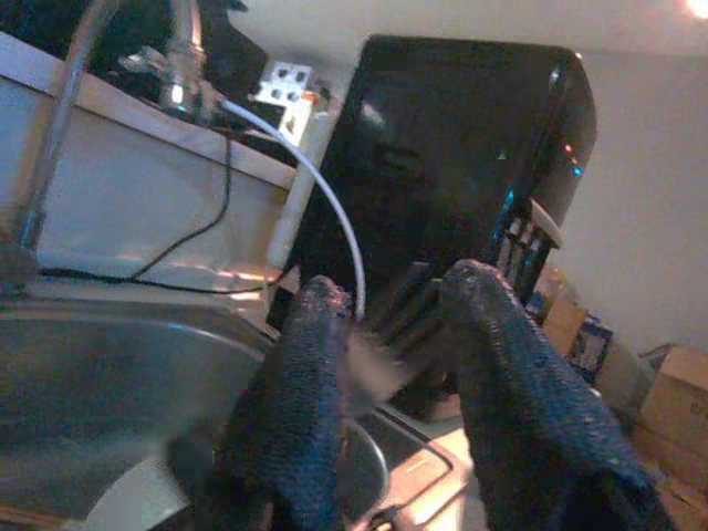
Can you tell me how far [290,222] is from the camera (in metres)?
0.65

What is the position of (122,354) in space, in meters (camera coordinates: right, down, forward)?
(-0.268, 0.100, 0.501)

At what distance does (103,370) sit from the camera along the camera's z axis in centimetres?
49.2

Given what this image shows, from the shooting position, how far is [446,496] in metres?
0.40

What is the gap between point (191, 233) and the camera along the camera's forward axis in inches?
24.94

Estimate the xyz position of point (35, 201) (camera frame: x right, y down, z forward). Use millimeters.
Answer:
(-312, -62, 426)

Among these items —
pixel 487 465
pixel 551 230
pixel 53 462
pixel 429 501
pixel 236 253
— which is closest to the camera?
pixel 487 465

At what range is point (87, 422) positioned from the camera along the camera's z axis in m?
0.49

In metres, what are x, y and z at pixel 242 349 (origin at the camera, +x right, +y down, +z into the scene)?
(-0.144, 0.103, 0.552)

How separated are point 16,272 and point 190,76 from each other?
0.26 meters

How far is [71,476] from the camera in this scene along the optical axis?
0.46 m

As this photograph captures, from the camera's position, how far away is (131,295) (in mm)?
553

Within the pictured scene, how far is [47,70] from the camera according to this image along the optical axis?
41.7cm

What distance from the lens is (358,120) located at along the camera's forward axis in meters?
0.58

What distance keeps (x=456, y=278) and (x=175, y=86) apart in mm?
301

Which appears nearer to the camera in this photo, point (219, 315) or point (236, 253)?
point (219, 315)

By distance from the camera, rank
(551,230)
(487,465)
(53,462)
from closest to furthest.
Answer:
1. (487,465)
2. (53,462)
3. (551,230)

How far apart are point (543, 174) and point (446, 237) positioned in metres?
0.13

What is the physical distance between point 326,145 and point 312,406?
573mm

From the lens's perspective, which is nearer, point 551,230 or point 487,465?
point 487,465

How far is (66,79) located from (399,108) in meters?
0.35

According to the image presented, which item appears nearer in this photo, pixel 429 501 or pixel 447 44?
pixel 429 501

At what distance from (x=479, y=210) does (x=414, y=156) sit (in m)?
0.11
